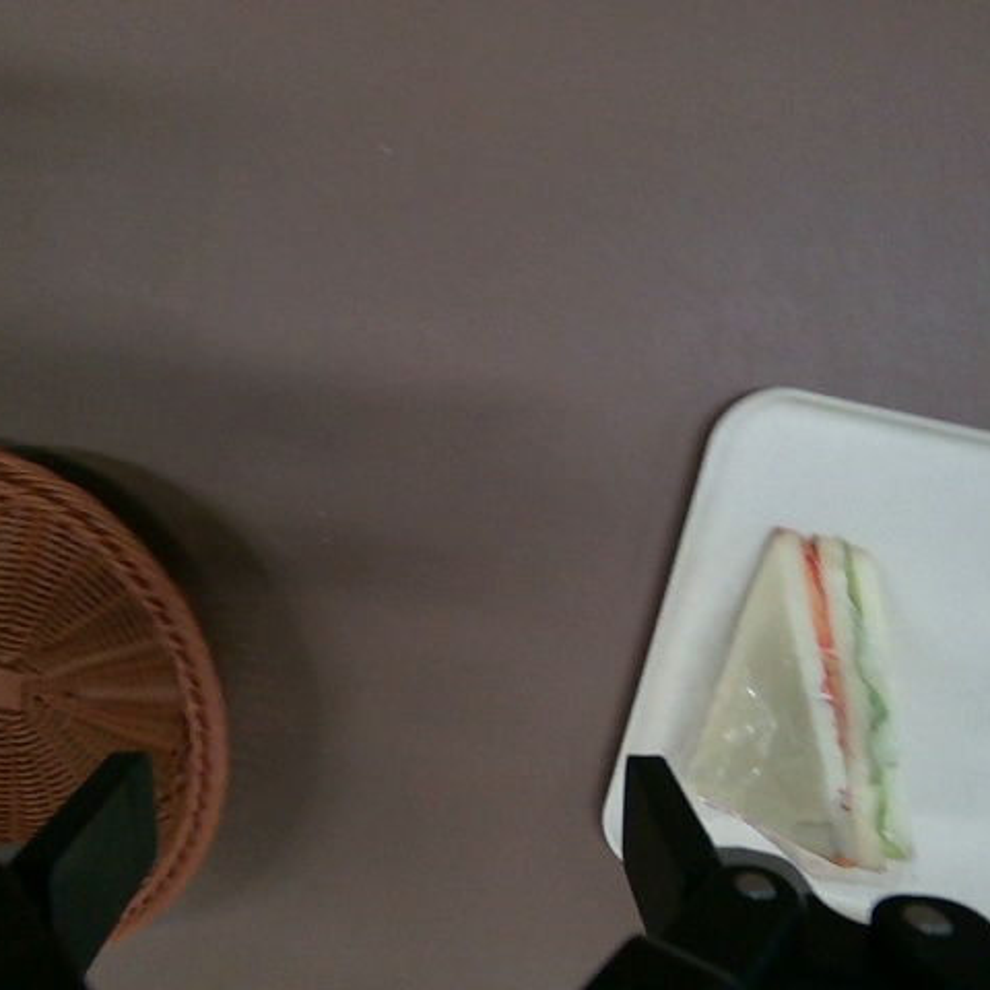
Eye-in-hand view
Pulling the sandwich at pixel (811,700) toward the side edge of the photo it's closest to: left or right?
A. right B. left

A

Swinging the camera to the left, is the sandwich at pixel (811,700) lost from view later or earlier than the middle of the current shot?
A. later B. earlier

B

